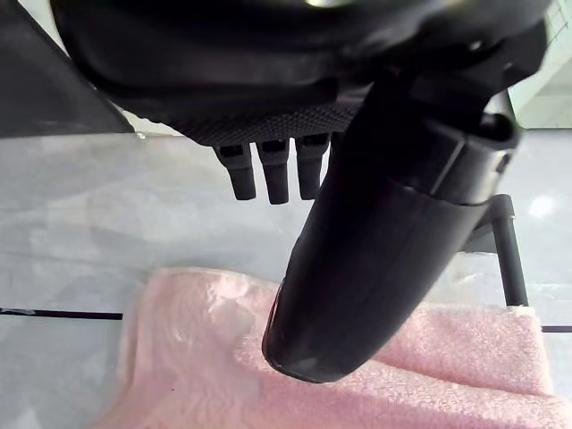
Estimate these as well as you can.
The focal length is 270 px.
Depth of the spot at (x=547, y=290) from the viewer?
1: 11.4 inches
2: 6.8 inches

1

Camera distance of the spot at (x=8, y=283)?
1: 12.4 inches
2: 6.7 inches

1

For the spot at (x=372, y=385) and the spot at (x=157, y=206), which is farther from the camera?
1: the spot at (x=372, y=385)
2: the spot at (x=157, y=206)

2

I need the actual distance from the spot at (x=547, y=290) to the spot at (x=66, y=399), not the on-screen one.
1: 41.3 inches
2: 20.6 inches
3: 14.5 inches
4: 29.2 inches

2

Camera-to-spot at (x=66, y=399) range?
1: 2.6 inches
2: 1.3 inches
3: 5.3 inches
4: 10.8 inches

4

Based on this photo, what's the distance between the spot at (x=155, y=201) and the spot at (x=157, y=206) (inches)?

0.3 inches

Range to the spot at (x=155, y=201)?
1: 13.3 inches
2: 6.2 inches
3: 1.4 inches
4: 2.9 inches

1

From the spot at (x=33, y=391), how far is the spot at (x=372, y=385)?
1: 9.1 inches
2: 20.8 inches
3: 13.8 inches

3

